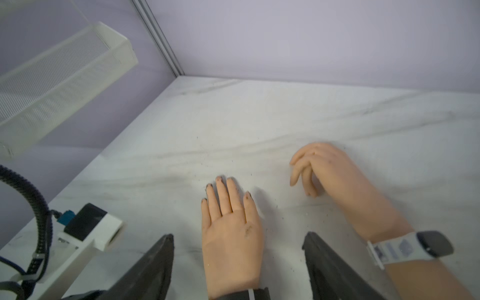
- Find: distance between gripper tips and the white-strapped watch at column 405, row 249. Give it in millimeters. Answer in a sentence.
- Measured from the fingertips, the white-strapped watch at column 405, row 249 is 144 millimeters away.
